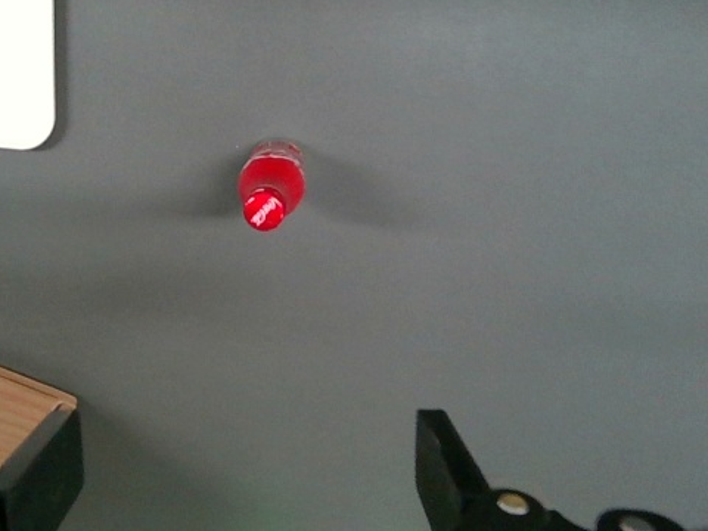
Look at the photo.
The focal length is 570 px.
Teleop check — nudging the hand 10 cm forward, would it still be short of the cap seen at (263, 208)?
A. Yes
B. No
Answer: A. Yes
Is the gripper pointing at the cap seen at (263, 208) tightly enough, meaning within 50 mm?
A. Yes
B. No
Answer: A. Yes
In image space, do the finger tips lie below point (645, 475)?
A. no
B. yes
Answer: A. no
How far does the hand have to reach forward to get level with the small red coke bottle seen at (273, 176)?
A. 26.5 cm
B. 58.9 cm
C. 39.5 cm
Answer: A. 26.5 cm
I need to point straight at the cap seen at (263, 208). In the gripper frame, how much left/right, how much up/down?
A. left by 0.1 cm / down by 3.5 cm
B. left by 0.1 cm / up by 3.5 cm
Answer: B. left by 0.1 cm / up by 3.5 cm
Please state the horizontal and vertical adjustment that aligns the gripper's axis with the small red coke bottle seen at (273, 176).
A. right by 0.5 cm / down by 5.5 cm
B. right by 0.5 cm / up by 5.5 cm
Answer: B. right by 0.5 cm / up by 5.5 cm
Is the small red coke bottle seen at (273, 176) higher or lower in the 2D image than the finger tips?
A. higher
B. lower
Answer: A. higher
